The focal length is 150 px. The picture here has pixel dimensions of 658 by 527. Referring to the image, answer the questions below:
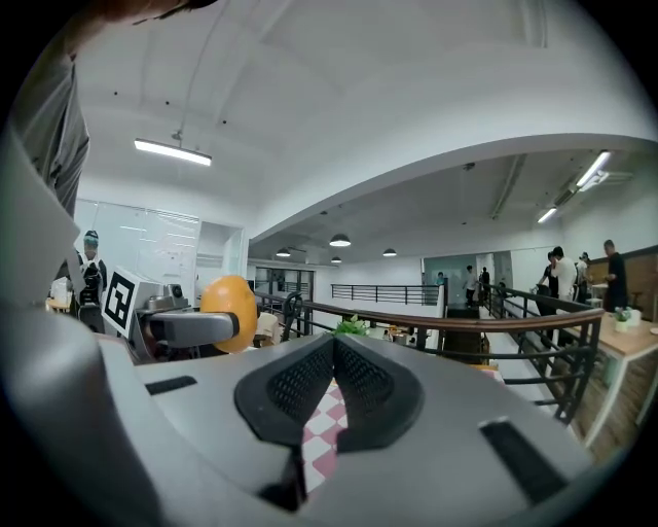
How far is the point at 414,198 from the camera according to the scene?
378.7cm

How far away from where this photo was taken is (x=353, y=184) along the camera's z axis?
55.34 inches

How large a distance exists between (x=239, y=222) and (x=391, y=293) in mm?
6371

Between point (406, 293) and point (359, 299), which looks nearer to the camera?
point (406, 293)

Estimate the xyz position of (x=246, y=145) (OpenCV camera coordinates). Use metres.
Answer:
(-1.670, -2.187, 2.342)

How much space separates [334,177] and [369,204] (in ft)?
9.747

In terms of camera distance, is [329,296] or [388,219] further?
[329,296]

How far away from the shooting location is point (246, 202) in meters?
3.180

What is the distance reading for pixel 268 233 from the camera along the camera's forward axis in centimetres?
285.3

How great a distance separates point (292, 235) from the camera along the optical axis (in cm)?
650.3

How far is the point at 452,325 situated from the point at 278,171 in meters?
3.453

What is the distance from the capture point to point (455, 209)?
3979 mm

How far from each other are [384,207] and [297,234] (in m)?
3.945

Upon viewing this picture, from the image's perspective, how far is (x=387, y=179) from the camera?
4.107 feet

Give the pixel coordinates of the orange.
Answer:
(228, 308)

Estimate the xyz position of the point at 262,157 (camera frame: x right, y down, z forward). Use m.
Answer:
(-1.478, -2.128, 2.735)

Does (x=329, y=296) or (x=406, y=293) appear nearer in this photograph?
(x=406, y=293)

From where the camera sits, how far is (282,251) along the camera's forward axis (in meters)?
5.600
